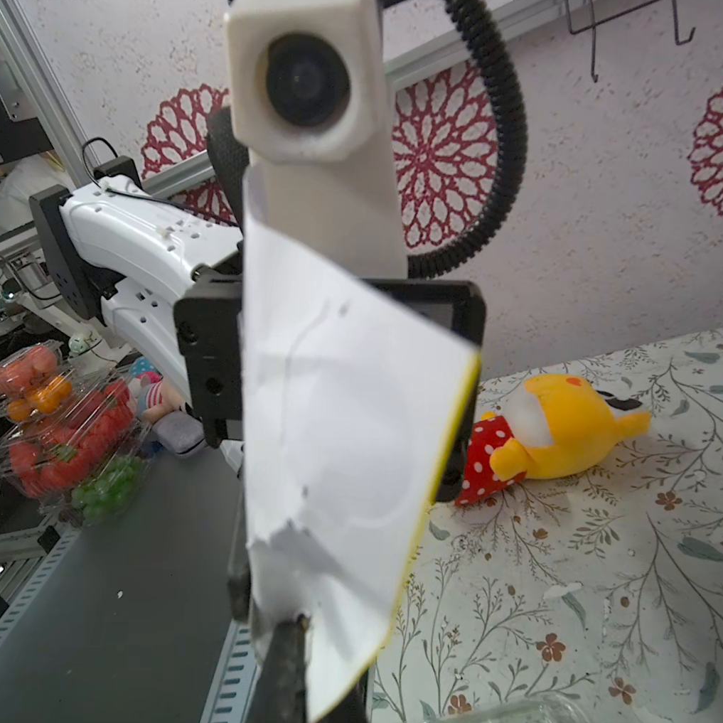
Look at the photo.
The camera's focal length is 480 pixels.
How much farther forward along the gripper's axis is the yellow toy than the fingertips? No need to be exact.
297 mm
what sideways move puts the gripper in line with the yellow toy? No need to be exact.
Right 221 mm
